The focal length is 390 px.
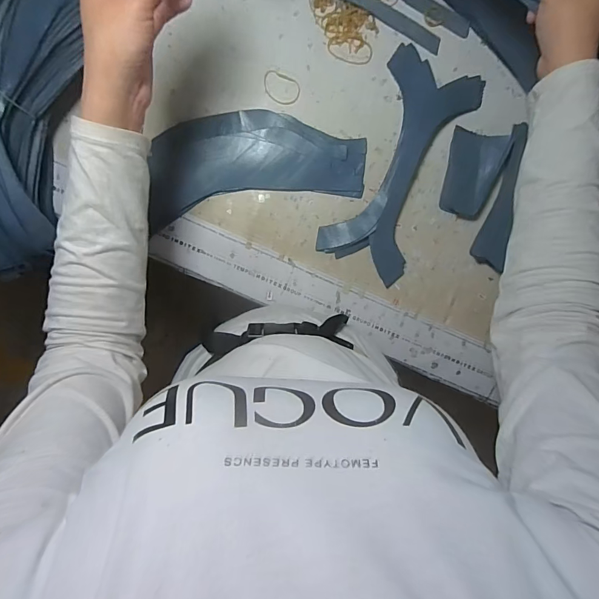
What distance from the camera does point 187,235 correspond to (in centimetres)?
49.1

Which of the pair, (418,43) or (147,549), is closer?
(147,549)

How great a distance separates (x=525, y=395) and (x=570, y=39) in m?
0.287

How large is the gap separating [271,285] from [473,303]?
262 mm

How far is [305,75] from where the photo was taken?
463mm

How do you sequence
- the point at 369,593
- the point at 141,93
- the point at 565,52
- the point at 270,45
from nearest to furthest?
the point at 369,593
the point at 141,93
the point at 565,52
the point at 270,45

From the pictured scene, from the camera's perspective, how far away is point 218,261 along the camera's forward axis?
1.629ft

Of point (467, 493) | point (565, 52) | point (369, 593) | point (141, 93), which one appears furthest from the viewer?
point (565, 52)

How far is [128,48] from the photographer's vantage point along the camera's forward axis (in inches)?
10.30

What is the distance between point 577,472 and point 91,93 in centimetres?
39.1

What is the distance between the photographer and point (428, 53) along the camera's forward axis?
459 millimetres

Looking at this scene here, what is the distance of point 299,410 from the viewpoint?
239mm

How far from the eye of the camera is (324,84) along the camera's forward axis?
18.35 inches

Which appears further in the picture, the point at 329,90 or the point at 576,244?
the point at 329,90

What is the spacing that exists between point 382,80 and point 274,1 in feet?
0.504

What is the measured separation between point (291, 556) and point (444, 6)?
0.561 meters

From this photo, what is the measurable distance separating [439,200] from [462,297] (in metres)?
0.128

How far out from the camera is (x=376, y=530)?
0.579 ft

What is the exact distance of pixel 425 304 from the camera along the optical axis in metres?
0.508

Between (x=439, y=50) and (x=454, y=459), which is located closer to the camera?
(x=454, y=459)

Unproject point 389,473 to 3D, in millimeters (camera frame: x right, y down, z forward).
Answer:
(47, 91, 203)

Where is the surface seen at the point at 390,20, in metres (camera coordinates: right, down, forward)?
(0.106, -0.325, 0.455)

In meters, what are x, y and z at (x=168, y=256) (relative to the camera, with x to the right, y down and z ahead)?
(-0.166, -0.055, 0.497)
